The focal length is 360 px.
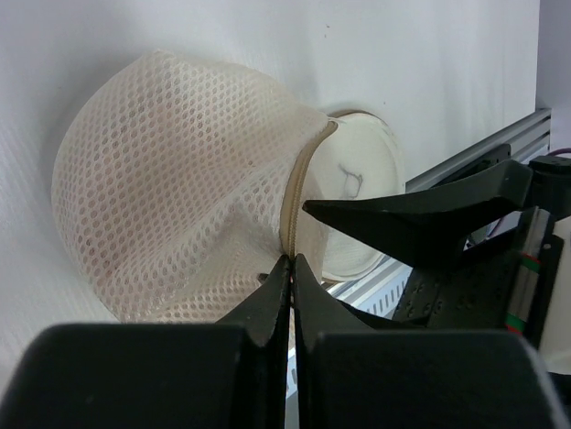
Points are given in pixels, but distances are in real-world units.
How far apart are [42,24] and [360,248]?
0.30 metres

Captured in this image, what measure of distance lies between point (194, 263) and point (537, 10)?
681 mm

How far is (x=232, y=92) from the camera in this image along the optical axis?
21.6 centimetres

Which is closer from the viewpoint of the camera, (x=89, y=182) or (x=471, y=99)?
(x=89, y=182)

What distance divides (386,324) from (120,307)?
0.13 meters

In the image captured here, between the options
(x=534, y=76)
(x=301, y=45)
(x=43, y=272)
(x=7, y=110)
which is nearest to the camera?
(x=7, y=110)

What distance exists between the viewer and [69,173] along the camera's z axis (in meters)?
0.19

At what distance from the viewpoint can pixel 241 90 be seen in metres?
0.22

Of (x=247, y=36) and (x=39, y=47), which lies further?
(x=247, y=36)

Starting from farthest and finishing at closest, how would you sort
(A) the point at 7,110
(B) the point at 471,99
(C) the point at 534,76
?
(C) the point at 534,76 > (B) the point at 471,99 > (A) the point at 7,110

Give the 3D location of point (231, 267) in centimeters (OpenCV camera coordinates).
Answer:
(-2.6, 2.6, 17.8)

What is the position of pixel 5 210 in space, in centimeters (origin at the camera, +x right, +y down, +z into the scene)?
(-14.4, -0.2, 18.5)

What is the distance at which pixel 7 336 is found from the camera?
7.67 inches

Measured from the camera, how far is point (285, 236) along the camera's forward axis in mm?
148

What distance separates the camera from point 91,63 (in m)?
0.20

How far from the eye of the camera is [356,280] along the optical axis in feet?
1.22

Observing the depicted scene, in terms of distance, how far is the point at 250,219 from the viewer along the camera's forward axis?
0.515 ft

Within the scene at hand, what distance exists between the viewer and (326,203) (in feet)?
0.69

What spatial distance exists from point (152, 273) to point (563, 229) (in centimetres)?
18.4

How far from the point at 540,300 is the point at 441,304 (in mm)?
45

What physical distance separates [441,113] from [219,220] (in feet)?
1.19

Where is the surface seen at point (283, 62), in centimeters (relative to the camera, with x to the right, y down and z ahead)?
(-0.2, -11.6, 27.5)
